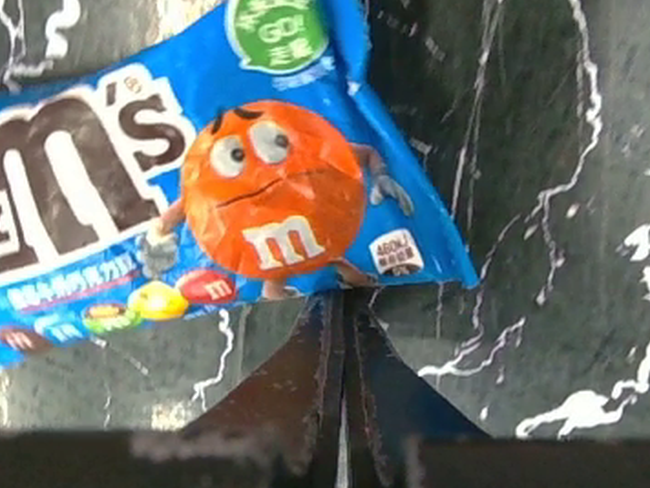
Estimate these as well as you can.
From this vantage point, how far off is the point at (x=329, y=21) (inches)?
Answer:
4.6in
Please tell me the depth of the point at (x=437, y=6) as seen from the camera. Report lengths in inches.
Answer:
4.9in
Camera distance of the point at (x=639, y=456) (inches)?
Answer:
1.3in
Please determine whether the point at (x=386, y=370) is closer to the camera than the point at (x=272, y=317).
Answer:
yes
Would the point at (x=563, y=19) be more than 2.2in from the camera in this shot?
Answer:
yes
